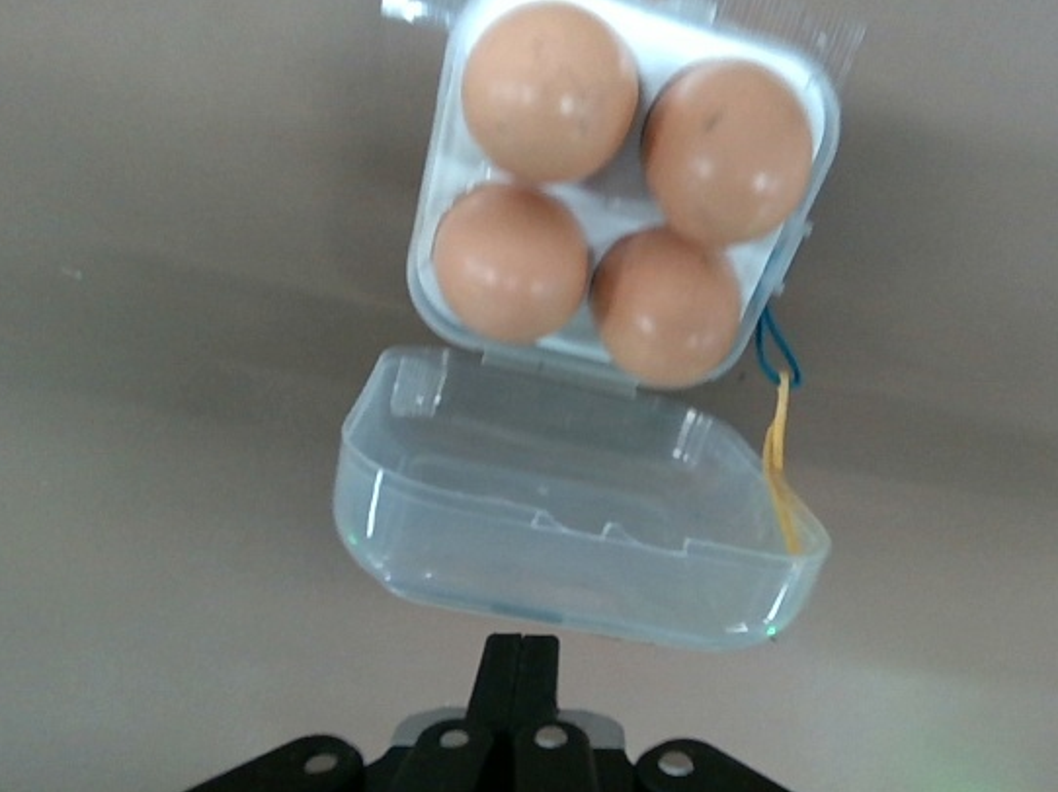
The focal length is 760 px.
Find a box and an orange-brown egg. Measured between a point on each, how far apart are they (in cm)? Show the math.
Box: at (818, 116), depth ≈ 21.6 cm
Orange-brown egg: at (551, 92), depth ≈ 18.1 cm
Difference in the image plane ≈ 7.6 cm
Depth difference = 21.6 - 18.1 = 3.5 cm
Straight-line distance = √(difference in the image plane² + depth difference²) = √(7.6² + 3.5²) = 8.4 cm
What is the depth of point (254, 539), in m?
0.313
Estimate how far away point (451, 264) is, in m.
0.202
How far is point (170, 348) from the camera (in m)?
0.262
